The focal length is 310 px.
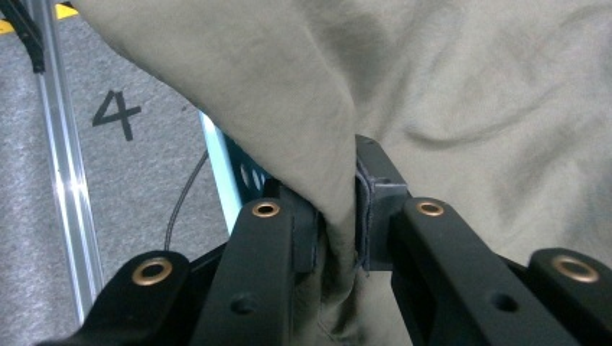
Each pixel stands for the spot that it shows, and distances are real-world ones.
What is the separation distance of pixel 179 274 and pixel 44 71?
1116 millimetres

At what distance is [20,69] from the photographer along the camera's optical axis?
0.878m

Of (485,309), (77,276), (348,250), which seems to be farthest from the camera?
(77,276)

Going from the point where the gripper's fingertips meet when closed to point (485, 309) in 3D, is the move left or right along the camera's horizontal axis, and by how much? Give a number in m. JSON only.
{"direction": "right", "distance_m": 0.019}

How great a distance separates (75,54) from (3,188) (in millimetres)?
413

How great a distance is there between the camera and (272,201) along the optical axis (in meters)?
0.083

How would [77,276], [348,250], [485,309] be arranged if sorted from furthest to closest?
[77,276] → [348,250] → [485,309]

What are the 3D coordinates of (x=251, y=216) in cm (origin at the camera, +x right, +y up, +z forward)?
(-1.3, -1.1, 7.6)

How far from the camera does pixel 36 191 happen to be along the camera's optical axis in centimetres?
82.9

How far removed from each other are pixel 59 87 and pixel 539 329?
1115 millimetres

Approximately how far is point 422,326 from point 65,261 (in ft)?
3.247

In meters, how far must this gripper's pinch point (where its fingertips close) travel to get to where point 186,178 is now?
0.785

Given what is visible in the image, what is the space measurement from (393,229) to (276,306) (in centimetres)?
4.1

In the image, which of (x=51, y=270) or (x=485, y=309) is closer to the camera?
(x=485, y=309)

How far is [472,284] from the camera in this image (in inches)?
2.16

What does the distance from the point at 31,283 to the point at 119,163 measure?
369 millimetres

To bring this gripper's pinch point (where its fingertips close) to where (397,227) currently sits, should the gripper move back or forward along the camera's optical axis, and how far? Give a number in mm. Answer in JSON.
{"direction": "back", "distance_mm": 33}

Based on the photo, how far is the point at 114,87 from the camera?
87.0 cm

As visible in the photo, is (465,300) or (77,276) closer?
(465,300)

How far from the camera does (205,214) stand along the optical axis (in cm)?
81.0

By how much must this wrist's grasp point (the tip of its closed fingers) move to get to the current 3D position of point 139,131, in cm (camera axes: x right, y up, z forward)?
(-46.4, 11.5, 73.7)

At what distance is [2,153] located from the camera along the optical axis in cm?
84.8

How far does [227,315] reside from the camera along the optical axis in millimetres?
50

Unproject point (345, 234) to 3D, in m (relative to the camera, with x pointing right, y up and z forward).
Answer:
(0.011, -0.017, 0.090)

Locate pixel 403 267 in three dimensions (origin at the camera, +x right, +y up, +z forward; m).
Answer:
(0.024, -0.023, 0.077)

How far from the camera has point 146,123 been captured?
852 millimetres

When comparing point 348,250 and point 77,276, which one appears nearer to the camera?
point 348,250
